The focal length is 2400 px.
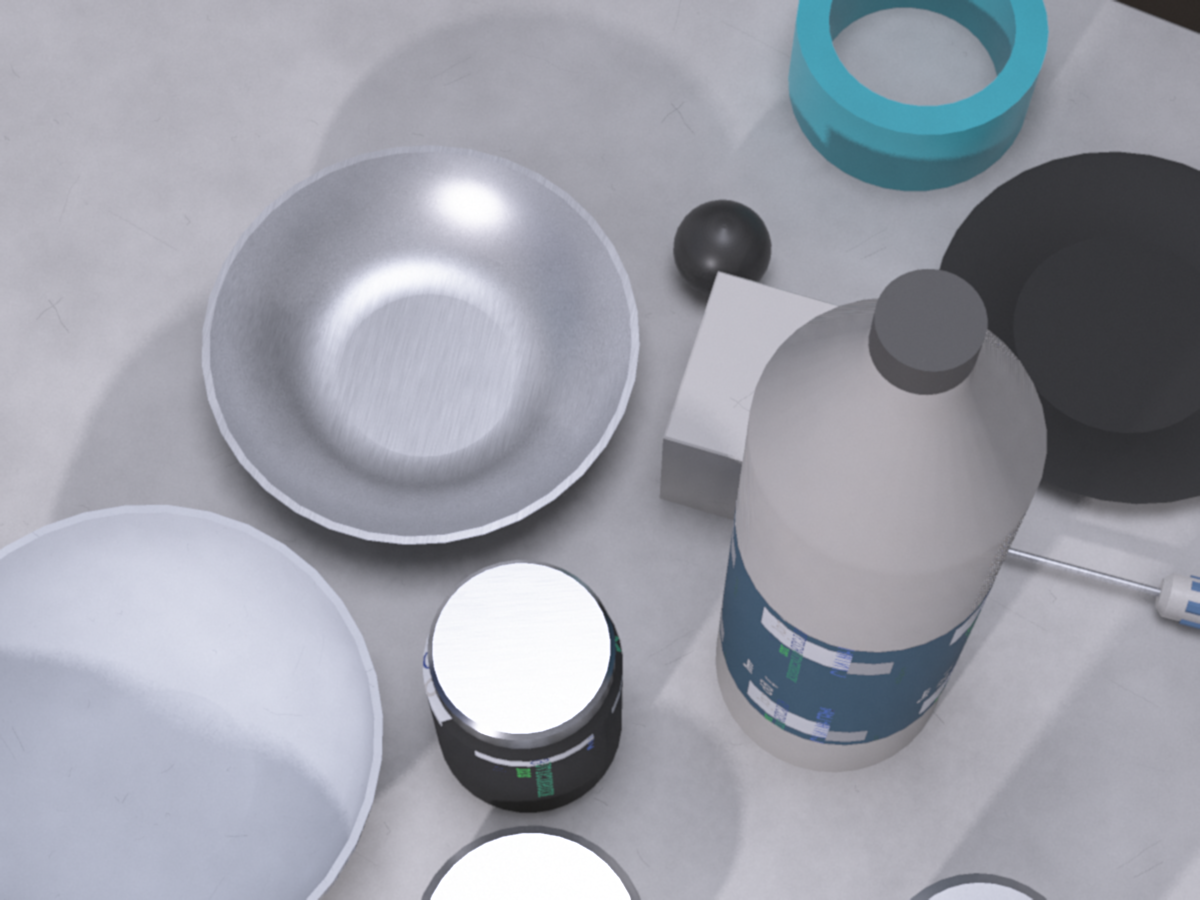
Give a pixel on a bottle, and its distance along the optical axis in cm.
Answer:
(872,520), 68.1 cm

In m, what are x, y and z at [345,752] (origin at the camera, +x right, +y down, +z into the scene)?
(-0.094, 0.112, 0.885)

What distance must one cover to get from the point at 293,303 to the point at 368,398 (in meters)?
0.05

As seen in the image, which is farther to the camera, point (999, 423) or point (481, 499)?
point (481, 499)

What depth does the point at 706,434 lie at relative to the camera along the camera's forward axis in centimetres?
89.0

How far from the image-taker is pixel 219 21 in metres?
1.03

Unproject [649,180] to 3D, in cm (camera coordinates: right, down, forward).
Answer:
(2.1, -11.3, 100.3)

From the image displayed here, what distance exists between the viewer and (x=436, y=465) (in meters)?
0.95

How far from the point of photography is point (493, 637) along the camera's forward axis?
82.2 centimetres

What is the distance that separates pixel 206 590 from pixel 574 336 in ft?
0.58

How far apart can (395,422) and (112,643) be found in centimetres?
14.1

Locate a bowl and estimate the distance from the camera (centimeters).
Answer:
(420,344), 97.0 centimeters

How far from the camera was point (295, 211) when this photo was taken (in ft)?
3.15

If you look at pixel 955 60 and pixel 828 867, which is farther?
pixel 955 60

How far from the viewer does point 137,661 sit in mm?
919

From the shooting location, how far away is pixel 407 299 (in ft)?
3.21

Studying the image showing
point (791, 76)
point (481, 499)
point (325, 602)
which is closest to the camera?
point (325, 602)

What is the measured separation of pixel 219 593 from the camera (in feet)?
2.98

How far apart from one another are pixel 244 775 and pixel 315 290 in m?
0.20
